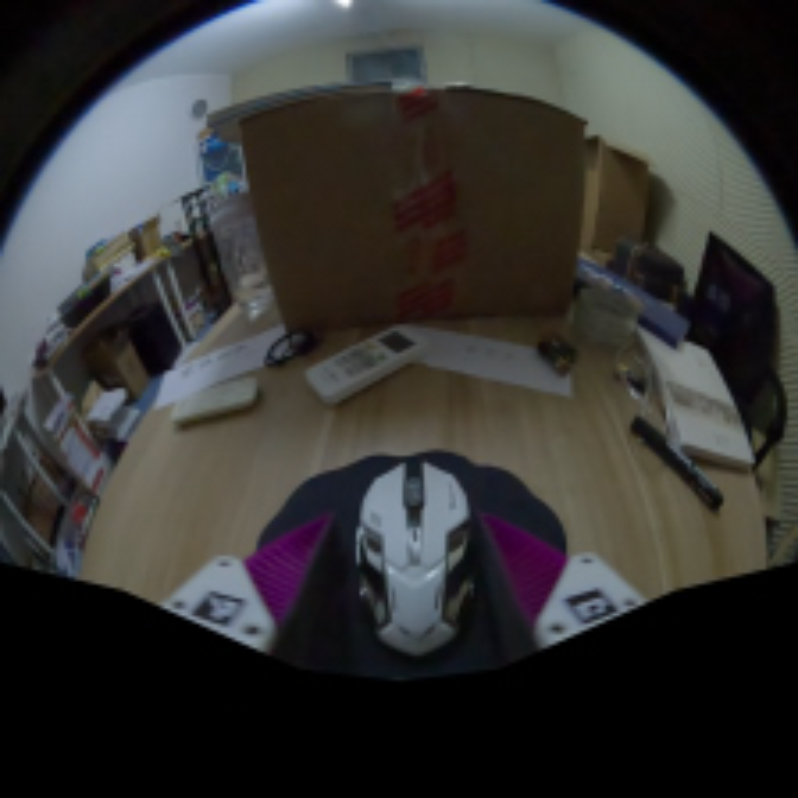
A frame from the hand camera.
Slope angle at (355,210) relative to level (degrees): 89
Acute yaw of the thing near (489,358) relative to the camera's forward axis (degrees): 60
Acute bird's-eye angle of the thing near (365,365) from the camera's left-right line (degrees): 38
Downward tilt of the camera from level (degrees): 43
